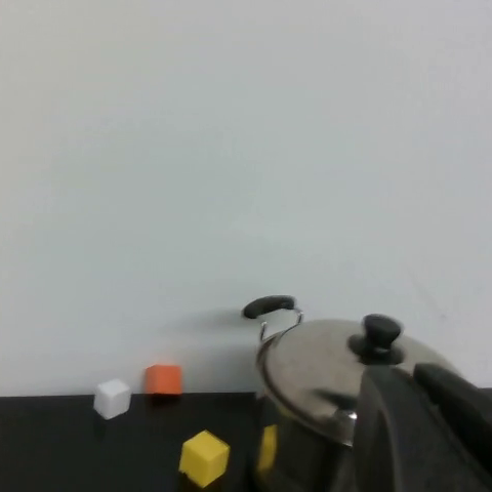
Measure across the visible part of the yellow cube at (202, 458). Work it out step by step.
Real size: about 5.3 cm
Endpoints: (183, 445), (223, 472)
Apparent size = sqrt((223 - 183)^2 + (472 - 445)^2) = 48 px
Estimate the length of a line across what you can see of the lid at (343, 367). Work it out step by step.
Real size: about 14.1 cm
Endpoints: (283, 409), (400, 328)
Apparent size = sqrt((400 - 283)^2 + (409 - 328)^2) = 142 px
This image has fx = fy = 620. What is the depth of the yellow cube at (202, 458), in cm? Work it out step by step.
Depth = focal length * real size / apparent size = 620 * 5.3 / 48 = 68.5 cm
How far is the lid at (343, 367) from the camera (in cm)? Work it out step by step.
Depth = focal length * real size / apparent size = 620 * 14.1 / 142 = 61.6 cm
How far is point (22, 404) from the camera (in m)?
0.750
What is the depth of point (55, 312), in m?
0.752
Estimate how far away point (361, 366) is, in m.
0.609
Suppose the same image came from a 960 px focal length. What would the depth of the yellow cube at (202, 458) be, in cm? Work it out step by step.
Depth = focal length * real size / apparent size = 960 * 5.3 / 48 = 106.0 cm
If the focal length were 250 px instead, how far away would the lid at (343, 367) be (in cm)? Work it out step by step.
Depth = focal length * real size / apparent size = 250 * 14.1 / 142 = 24.8 cm
